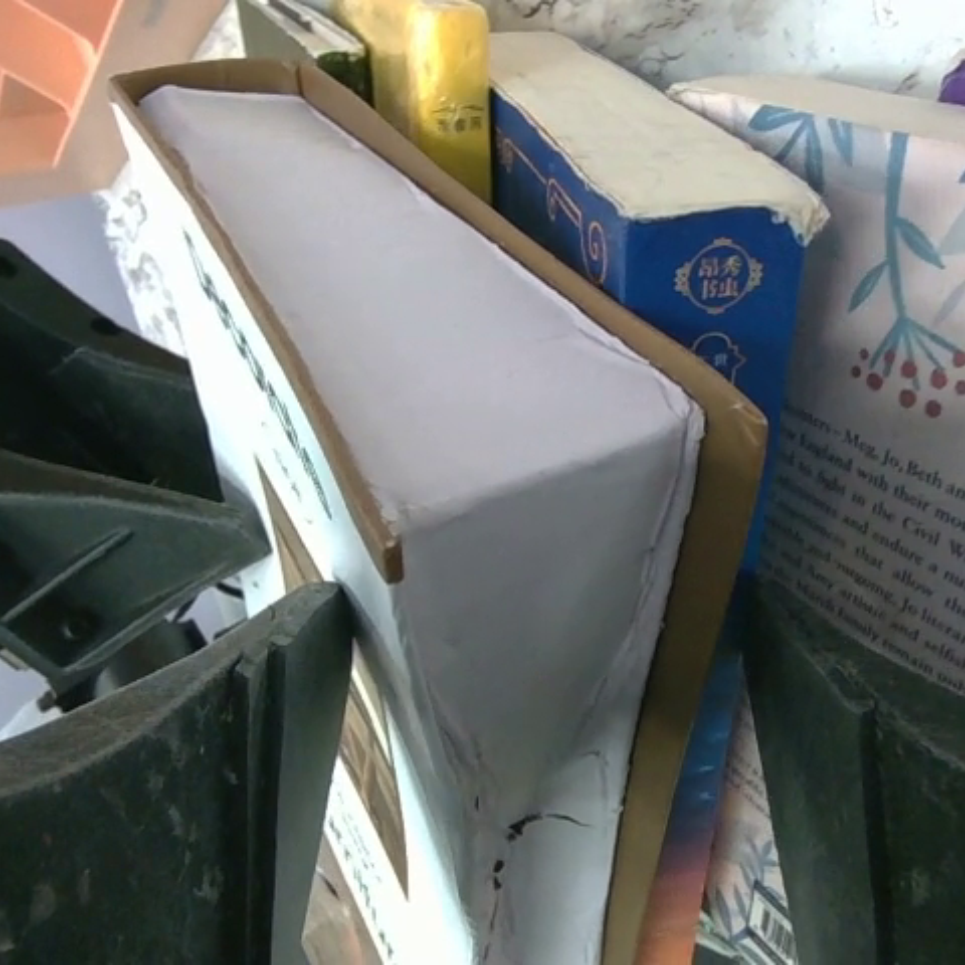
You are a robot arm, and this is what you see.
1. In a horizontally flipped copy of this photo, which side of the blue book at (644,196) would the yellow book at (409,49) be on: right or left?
Right
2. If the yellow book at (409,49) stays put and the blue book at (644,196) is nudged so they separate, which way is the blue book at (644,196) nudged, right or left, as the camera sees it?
Right
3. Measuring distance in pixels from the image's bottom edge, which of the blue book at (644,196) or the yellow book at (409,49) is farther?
The yellow book
